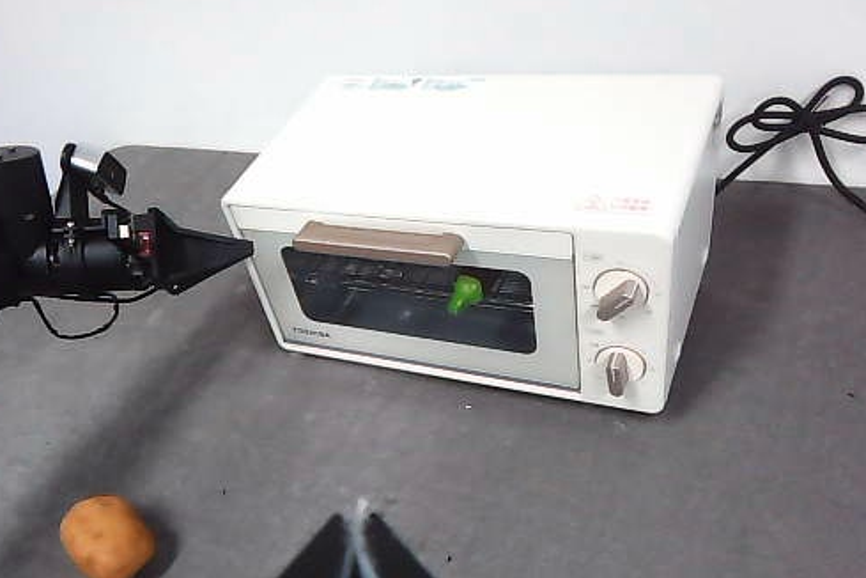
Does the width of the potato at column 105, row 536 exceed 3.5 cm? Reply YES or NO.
YES
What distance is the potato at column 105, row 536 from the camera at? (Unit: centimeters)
~63.4 cm
